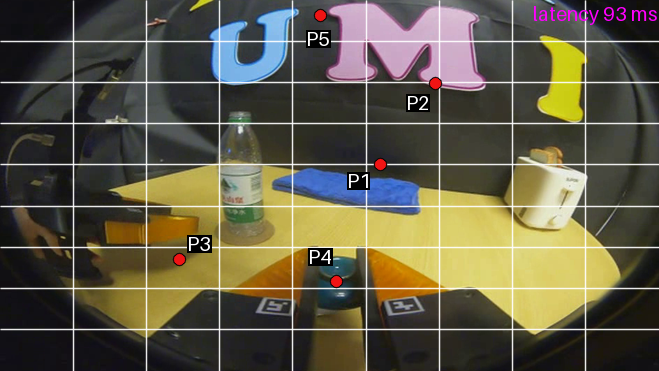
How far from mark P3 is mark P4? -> About 261 mm
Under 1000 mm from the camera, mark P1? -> Yes
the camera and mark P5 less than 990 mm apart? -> Yes
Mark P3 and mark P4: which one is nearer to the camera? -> Mark P4
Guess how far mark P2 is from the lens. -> About 431 mm
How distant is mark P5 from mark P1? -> About 527 mm
